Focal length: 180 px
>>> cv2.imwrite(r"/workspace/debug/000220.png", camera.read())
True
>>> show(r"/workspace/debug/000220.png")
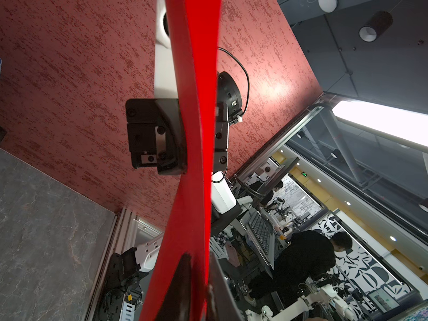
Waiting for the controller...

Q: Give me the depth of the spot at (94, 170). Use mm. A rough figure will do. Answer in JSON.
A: {"estimate_mm": 681}
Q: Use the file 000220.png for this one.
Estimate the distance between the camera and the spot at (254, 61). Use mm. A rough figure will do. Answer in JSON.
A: {"estimate_mm": 651}
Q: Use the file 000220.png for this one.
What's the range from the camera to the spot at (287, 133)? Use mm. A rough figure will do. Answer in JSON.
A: {"estimate_mm": 778}
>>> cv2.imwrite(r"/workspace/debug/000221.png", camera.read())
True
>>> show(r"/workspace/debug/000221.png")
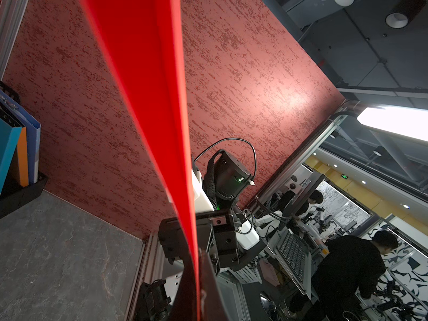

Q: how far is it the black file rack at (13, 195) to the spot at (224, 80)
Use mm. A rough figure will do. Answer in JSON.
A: {"estimate_mm": 721}
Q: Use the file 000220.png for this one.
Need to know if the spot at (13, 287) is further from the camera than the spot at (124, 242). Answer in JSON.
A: {"estimate": false}
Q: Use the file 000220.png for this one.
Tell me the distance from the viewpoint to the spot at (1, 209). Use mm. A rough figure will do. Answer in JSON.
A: {"estimate_mm": 431}
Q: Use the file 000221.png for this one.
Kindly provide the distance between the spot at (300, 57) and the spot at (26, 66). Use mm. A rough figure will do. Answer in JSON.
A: {"estimate_mm": 898}
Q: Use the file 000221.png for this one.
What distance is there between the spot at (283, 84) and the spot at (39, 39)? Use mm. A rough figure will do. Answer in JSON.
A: {"estimate_mm": 801}
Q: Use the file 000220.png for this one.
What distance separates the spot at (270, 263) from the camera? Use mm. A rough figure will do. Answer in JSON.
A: {"estimate_mm": 683}
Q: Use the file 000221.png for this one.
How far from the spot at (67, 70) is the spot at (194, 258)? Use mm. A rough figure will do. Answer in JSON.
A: {"estimate_mm": 733}
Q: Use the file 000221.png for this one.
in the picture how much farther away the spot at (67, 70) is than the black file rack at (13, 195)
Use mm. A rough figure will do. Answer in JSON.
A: {"estimate_mm": 80}
